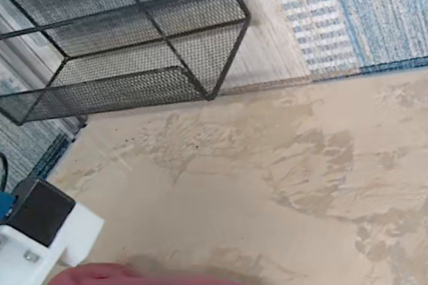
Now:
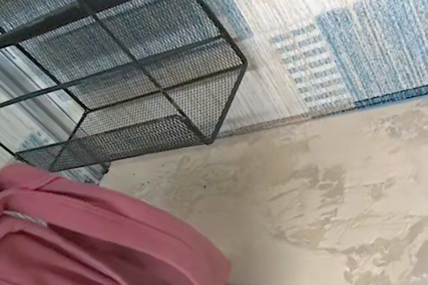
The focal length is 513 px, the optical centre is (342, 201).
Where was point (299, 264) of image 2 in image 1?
[305, 231]
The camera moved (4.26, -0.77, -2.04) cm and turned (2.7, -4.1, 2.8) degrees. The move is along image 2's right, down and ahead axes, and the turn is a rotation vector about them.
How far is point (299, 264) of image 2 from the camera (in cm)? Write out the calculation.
Same point in image 1: (305, 231)
Lens distortion: small
Without the rotation = (305, 231) rotated by (-2.7, 4.1, -2.8) degrees = (344, 256)
Shift in x = 344 - 299 = 45 px
Pixels from centre = 344 - 342 = 2 px
Depth = (focal length * move right - pixels from centre * move ahead) / shift = (513 * 4.26 - 2 * (-2.04)) / 45 = (2185.38 - (-4.08)) / 45 = 2189.46 / 45 = 48.7 cm
